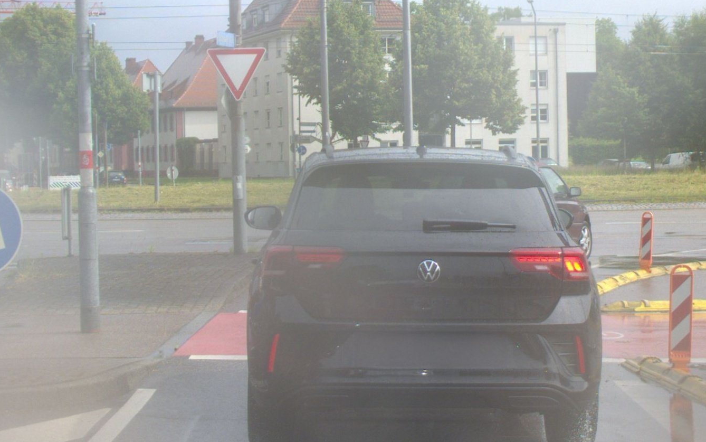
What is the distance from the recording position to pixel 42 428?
35.7 feet

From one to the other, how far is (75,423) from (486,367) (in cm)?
295

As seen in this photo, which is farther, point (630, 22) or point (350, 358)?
point (630, 22)

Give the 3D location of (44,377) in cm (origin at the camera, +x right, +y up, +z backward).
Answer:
(-188, -95, -1107)

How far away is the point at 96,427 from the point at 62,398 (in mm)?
681

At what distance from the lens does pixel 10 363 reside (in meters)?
13.0

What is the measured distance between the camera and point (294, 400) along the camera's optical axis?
27.7ft

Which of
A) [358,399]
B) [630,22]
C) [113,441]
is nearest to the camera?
[358,399]

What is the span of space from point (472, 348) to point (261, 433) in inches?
41.6

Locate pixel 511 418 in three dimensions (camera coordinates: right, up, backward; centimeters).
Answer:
(73, -91, -839)

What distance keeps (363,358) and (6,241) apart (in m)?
3.51

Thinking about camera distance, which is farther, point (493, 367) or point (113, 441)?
point (113, 441)

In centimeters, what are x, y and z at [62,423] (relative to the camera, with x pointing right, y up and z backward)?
(-163, -113, -1018)

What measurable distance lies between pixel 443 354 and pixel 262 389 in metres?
0.86

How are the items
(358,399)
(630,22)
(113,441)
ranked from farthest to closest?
(630,22) > (113,441) > (358,399)

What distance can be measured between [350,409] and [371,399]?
131 millimetres

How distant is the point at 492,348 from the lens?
326 inches

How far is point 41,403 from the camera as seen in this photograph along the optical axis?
10.8 meters

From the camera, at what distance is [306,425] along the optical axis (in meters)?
8.42

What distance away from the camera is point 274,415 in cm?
842

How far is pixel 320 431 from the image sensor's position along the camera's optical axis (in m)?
8.40

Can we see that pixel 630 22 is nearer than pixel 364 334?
No

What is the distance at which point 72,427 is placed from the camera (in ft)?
33.5
